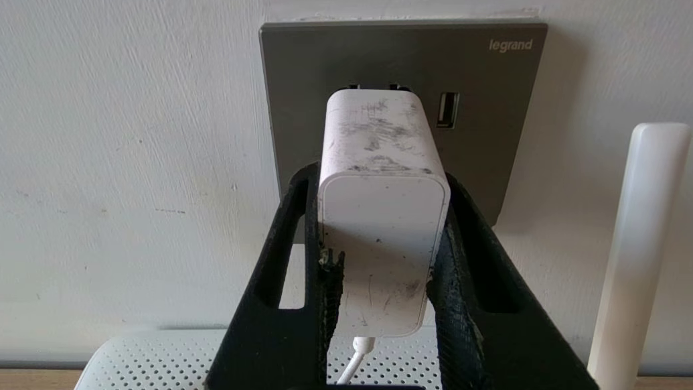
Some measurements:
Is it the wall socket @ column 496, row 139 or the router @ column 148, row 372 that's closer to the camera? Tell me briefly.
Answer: the wall socket
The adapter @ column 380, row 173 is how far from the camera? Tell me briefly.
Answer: About 9 centimeters.
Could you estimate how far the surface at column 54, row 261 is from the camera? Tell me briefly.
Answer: It's about 20 centimeters away.
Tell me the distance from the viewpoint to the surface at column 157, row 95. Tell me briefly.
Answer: I'd say 16 centimeters.
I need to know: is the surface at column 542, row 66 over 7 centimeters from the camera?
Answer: yes
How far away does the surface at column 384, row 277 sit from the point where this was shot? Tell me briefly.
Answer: It's 11 centimeters away.
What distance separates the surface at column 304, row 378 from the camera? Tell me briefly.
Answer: 7 centimeters.
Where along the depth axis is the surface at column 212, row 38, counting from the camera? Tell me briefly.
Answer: Depth: 15 centimeters.
